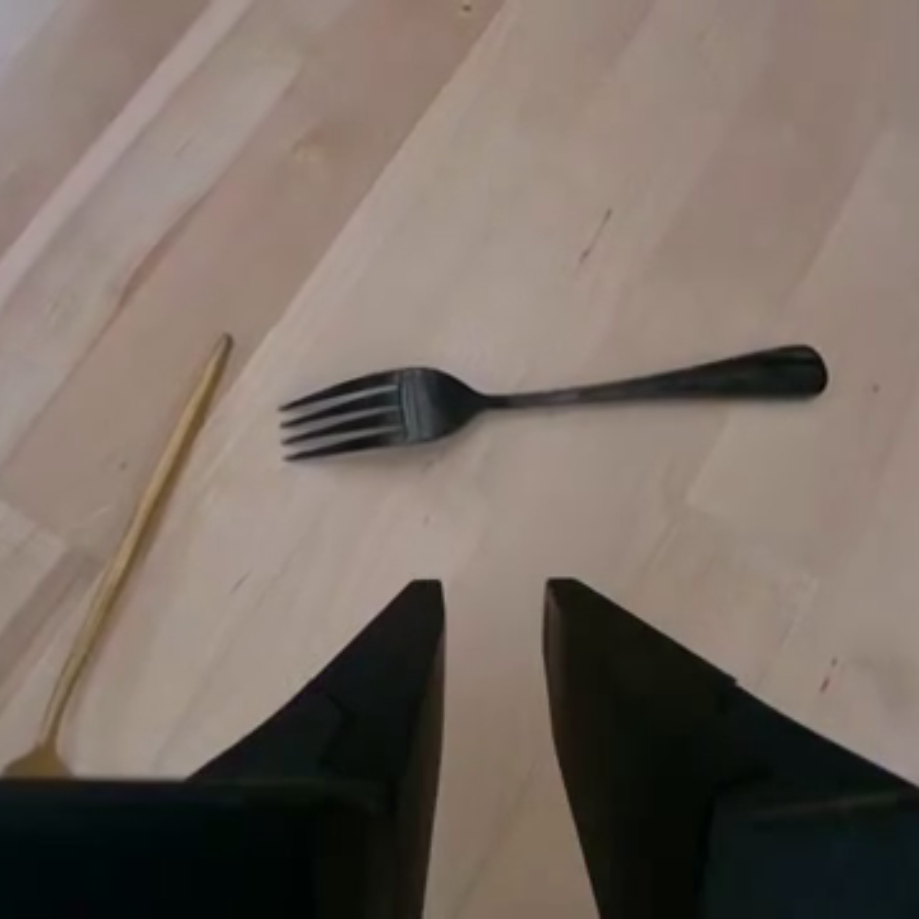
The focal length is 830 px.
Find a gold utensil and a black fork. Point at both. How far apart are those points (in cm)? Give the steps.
Gold utensil: pixel (44, 751), depth ≈ 24.2 cm
Black fork: pixel (402, 407), depth ≈ 25.4 cm
Difference in the image plane ≈ 14.7 cm
Depth difference = 25.4 - 24.2 = 1.2 cm
Distance = √(difference in the image plane² + depth difference²) = √(14.7² + 1.2²) = 14.7 cm
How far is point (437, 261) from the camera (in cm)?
27.9
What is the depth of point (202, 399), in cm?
26.6
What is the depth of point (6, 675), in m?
0.248
